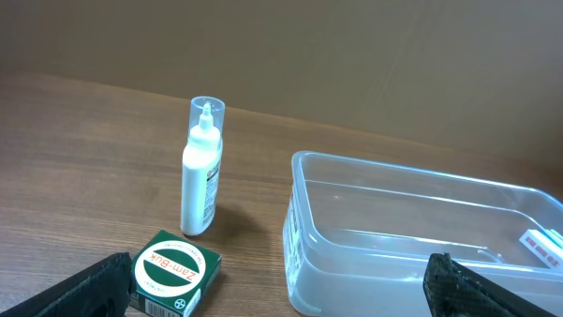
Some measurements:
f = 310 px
Question: How far is the spot at (426,125) from where the picture was taken? I need it in meters. Number only.
Answer: 0.656

Question: How far into the scene is the spot at (7,22), counting from the camera? I need it in meters. Number only.
Answer: 0.512

Question: From the camera's point of view, is the spot at (352,131) more than 0.3 metres away? Reply YES or NO.
Answer: YES

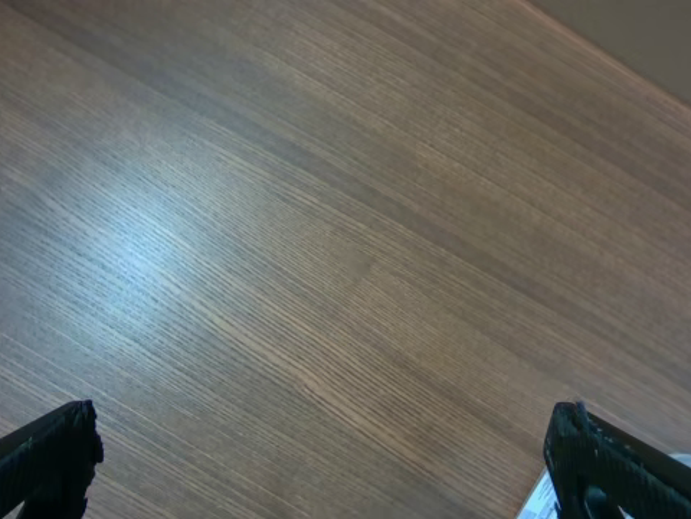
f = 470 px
Question: How far is the spot at (326,355) from where the picture was taken? I need it in meters. Number only.
Answer: 0.296

Question: How far into the scene is the spot at (55,241), counting from the camera? I need it in meters. Number only.
Answer: 0.283

Question: From the camera's point of view, is the spot at (197,366) more than 0.45 metres away? Reply YES or NO.
Answer: NO

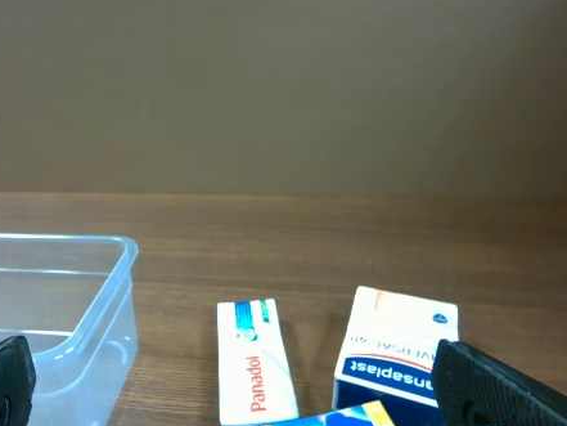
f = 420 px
Question: How far is the spot at (368,102) from where the picture was taken? I need it in meters. Number only.
Answer: 0.575

Question: How far into the scene is the spot at (95,249), counting from the camera? I need it in meters. Number only.
Answer: 0.312

Question: From the camera's point of view, is the spot at (185,368) more than 0.53 metres away? Reply YES or NO.
Answer: NO

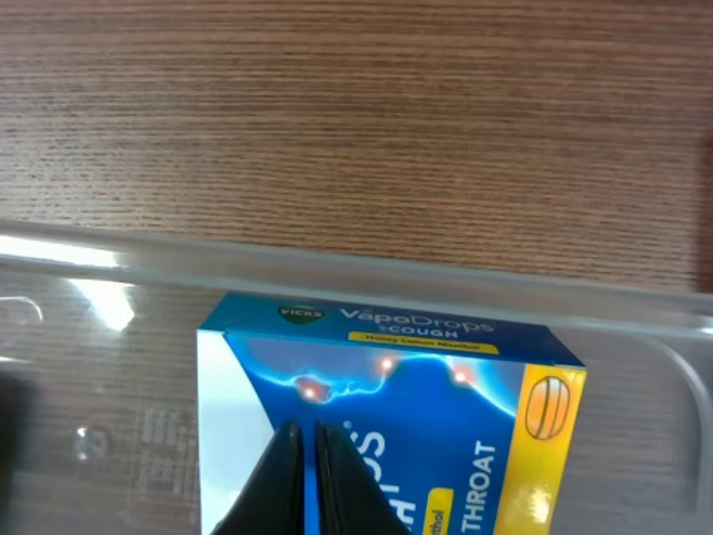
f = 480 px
Question: How far is the spot at (529,168) from where the picture was taken? I need it in meters. Number only.
Answer: 0.161

Question: How far into the scene is the spot at (36,283), counting from the camera? I need it in meters. Number only.
Answer: 0.157

Question: From the camera's point of view, is the spot at (430,94) more than 0.1 metres away? Reply YES or NO.
Answer: YES

